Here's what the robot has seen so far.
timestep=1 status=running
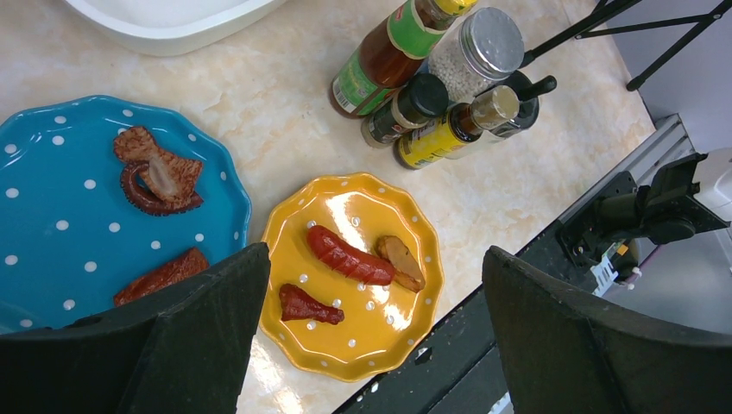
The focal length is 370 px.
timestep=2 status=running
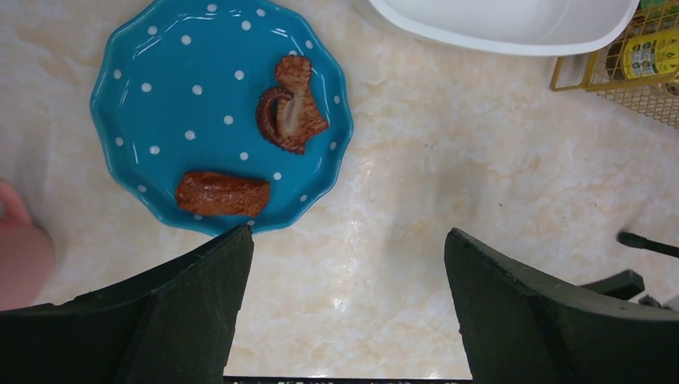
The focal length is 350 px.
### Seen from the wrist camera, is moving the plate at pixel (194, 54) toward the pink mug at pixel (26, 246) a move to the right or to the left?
left

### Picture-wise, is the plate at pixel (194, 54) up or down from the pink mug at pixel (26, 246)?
up

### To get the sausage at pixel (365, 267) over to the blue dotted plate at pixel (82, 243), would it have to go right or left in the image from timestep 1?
left

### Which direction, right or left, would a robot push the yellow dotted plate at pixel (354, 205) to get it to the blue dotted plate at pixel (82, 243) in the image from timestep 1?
left

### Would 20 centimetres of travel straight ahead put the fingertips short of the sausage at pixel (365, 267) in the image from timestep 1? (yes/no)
no

